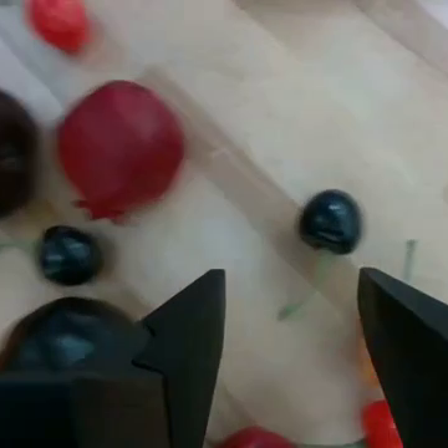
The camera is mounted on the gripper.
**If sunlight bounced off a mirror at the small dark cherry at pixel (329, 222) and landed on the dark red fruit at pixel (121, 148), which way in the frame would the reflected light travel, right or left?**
left

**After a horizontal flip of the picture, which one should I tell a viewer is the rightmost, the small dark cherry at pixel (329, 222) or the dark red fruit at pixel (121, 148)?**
the dark red fruit

